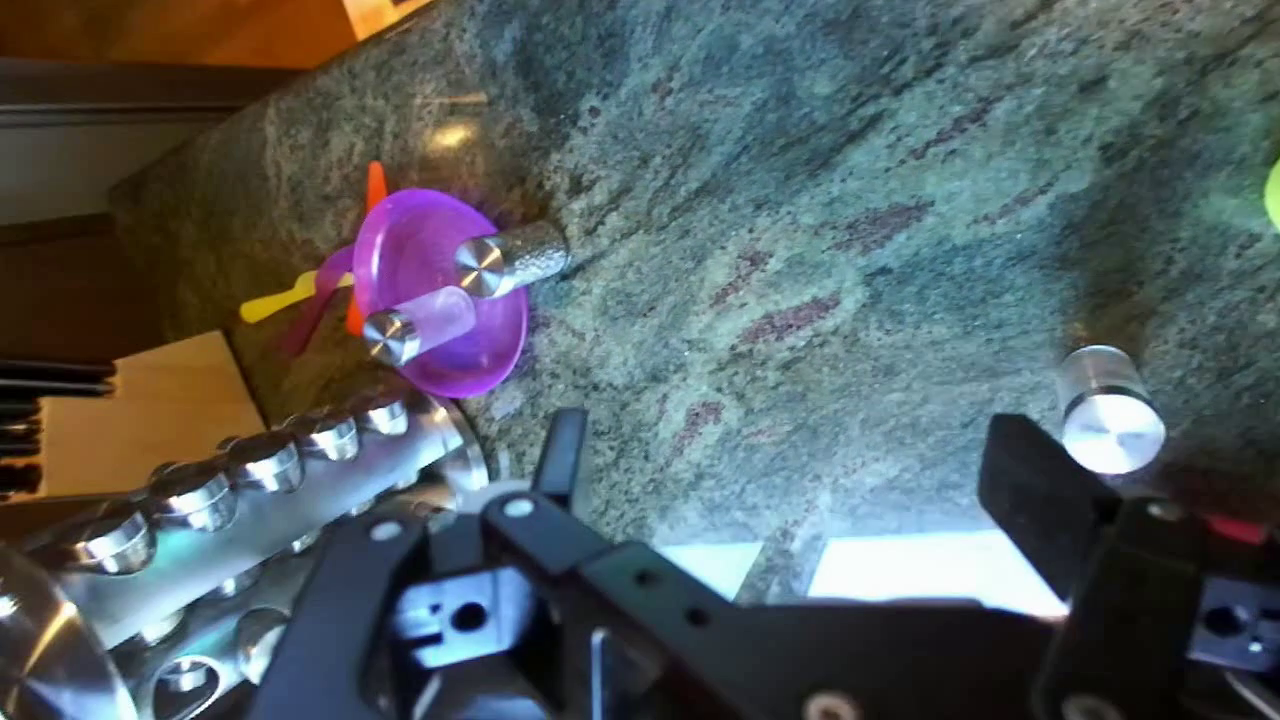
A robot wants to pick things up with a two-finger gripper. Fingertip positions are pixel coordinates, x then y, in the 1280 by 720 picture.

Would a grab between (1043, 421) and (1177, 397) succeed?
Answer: Yes

